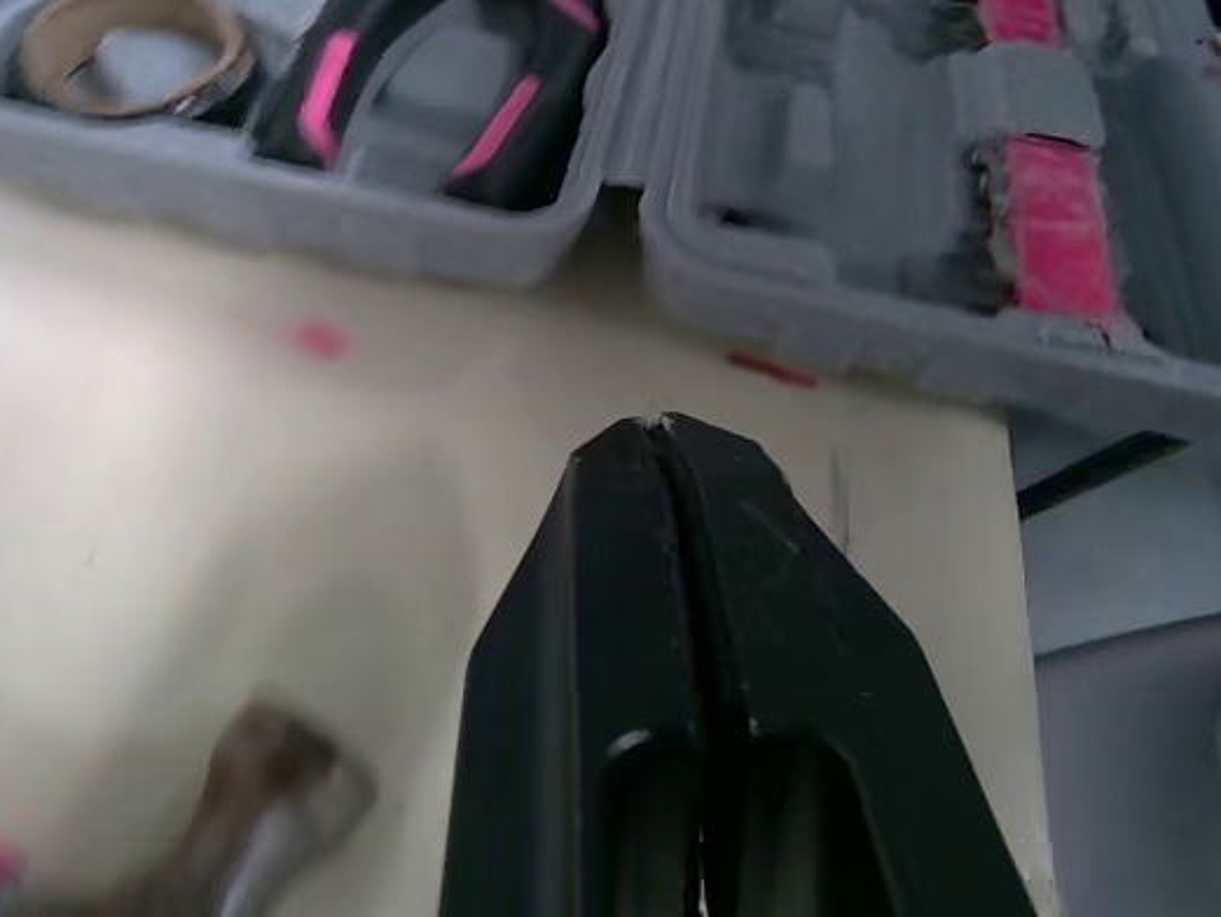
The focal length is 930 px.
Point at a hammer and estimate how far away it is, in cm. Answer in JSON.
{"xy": [281, 794], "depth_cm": 11.3}
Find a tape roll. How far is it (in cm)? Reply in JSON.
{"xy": [69, 29], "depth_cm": 17.3}
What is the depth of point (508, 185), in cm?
15.6
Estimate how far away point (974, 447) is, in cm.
15.9
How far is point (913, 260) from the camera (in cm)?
17.3
